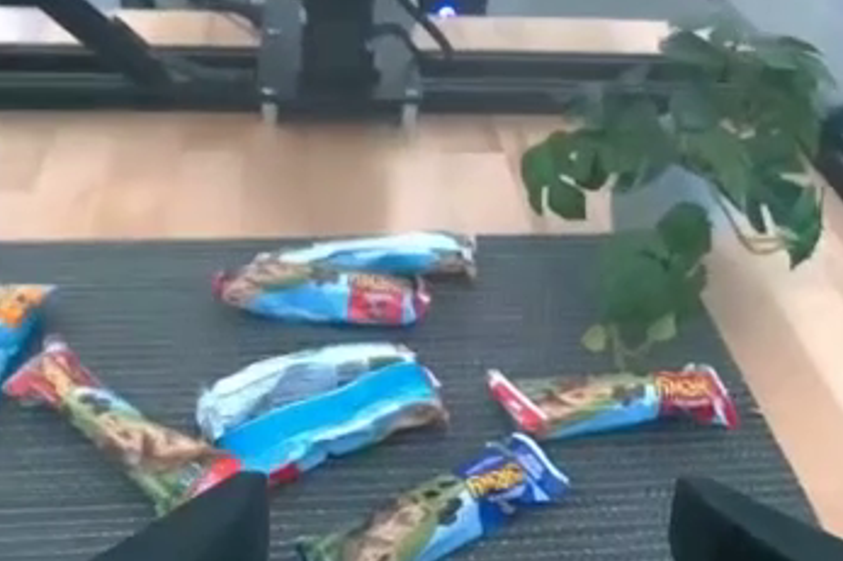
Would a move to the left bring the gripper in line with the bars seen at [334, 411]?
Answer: yes
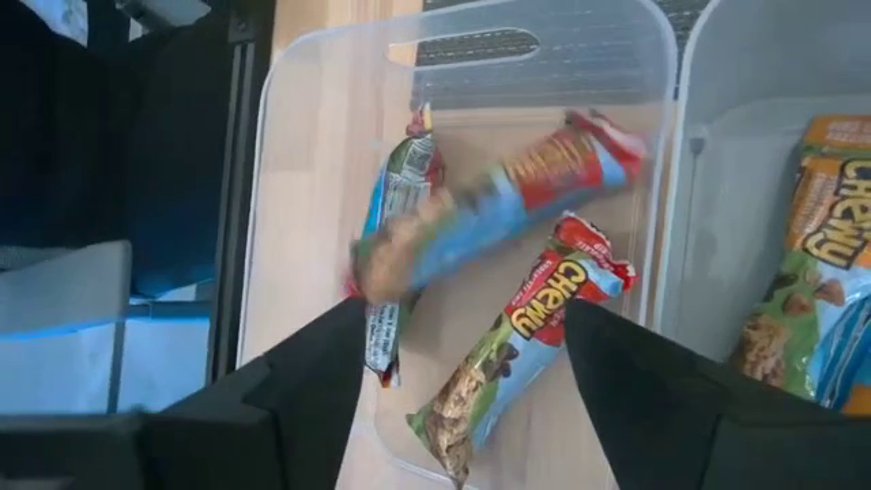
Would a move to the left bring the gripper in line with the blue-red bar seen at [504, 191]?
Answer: no
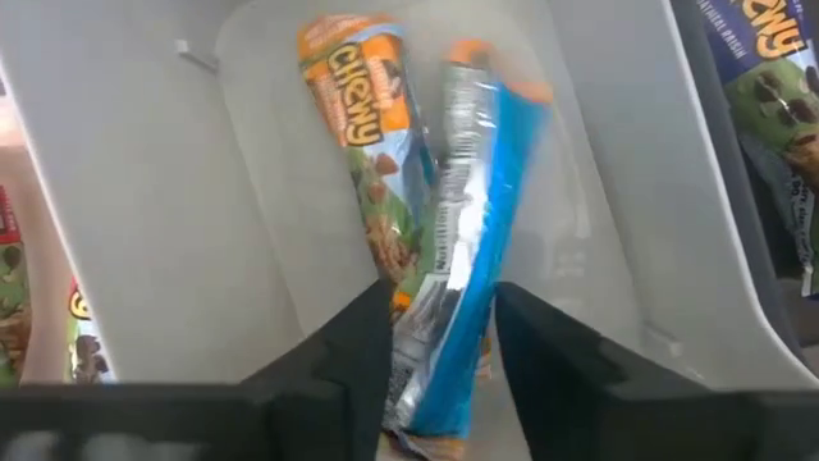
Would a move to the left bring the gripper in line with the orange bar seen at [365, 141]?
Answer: yes
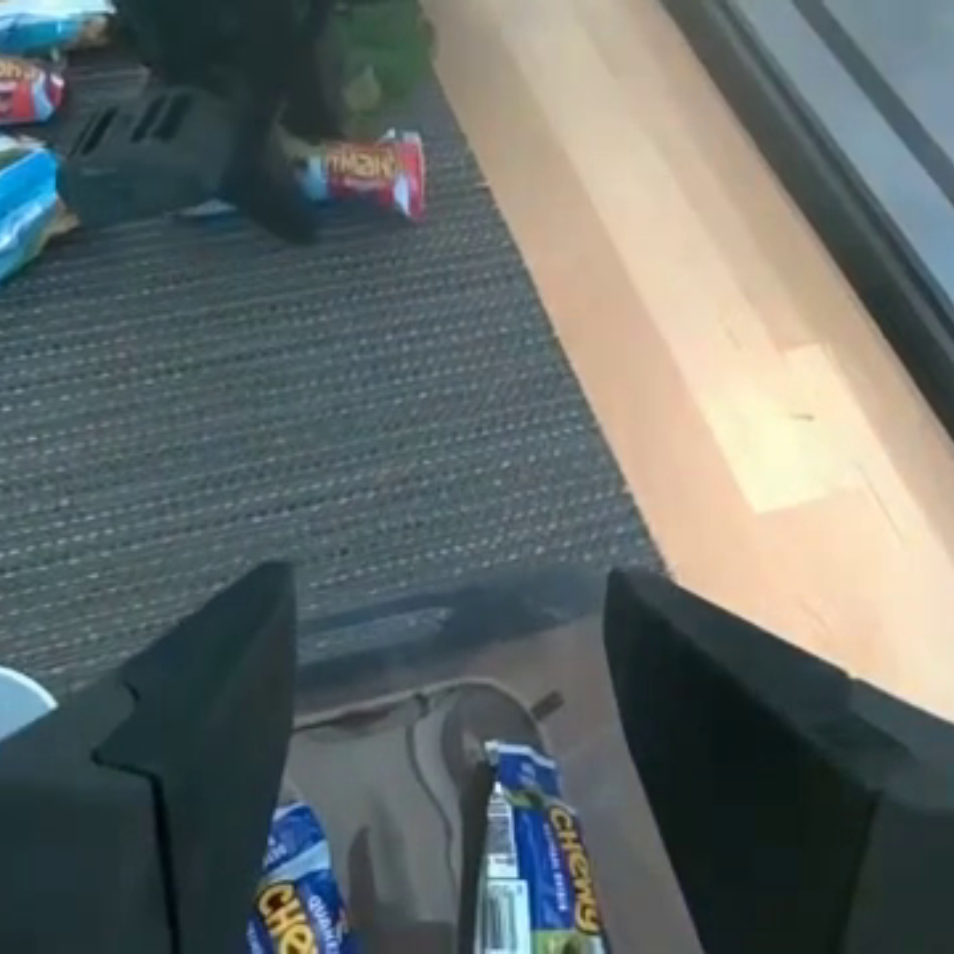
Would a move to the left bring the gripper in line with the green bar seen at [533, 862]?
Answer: no
